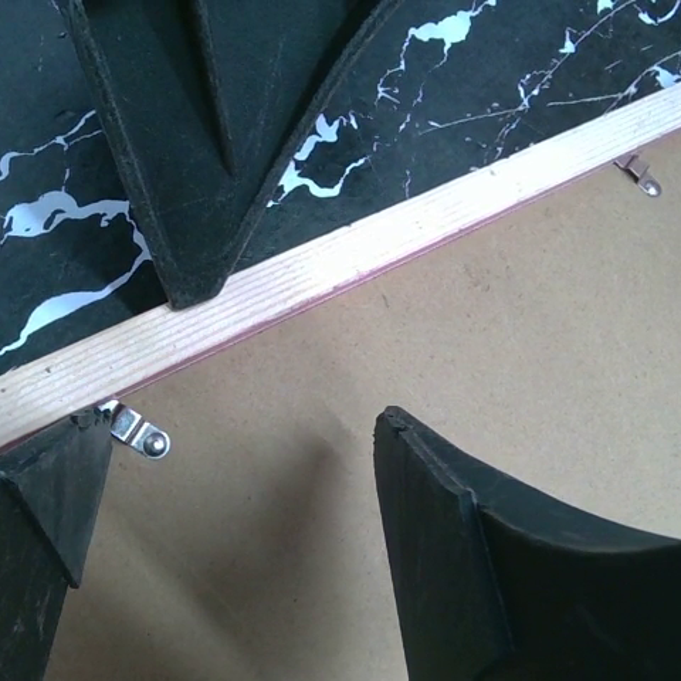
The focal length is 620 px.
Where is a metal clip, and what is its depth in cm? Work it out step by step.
Position in the image: (135, 432)
Edge pixels: (98, 406), (167, 452)
Apparent span = sqrt((167 - 98)^2 + (452 - 406)^2) = 83 px
True span ≈ 2.1 cm
Depth = focal length * true span / apparent span = 620 * 2.1 / 83 = 15.7 cm
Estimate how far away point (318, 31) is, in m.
0.126
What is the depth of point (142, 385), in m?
0.158
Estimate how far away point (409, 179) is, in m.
0.205
